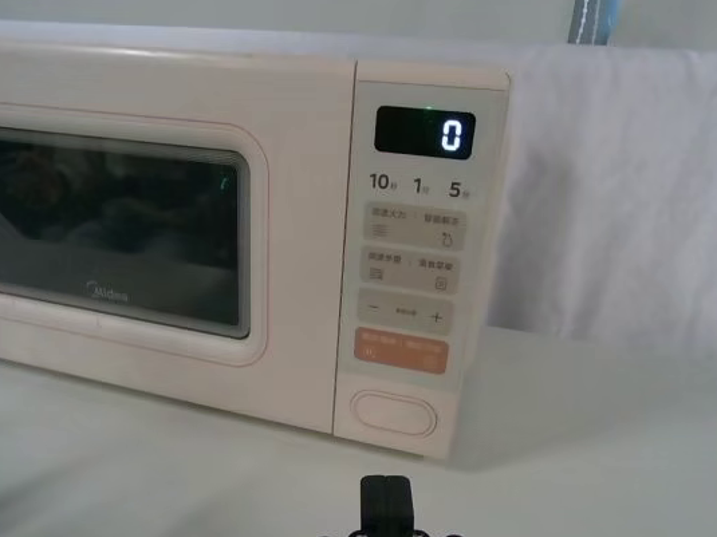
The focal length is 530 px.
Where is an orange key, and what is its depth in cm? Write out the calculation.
Position in the image: (400, 351)
Endpoints: (355, 342), (446, 359)
Apparent size = √((446 - 355)² + (359 - 342)²) = 93 px
True size ≈ 5.8 cm
Distance = focal length · true size / apparent size = 530 · 5.8 / 93 = 33.1 cm
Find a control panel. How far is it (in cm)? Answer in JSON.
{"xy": [413, 251], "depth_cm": 30.8}
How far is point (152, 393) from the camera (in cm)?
40.5
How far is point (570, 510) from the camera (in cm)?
34.0
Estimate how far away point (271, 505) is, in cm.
32.4
